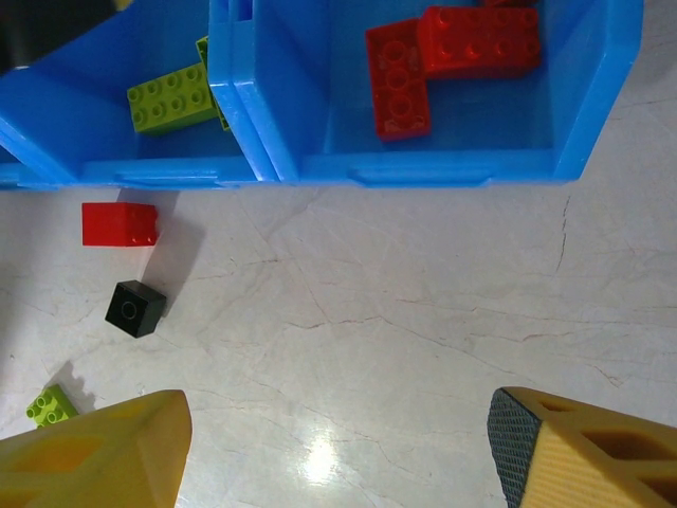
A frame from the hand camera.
Which way should the camera pan to bring the small green lego at (53, 407) to the centre of the view, left or right?
left
Imagine arms parked at each side of the frame. Which arm, right or left, would need to stretch less to reach the red lego at (111, 224)?
left
If the left and right halves of the photo were swapped, would the small green lego at (53, 407) end up in the right half?
yes
If you index the photo as a matrix with rows counted from the top, does the small green lego at (53, 407) sit in a later row than the red lego at (111, 224)?
yes
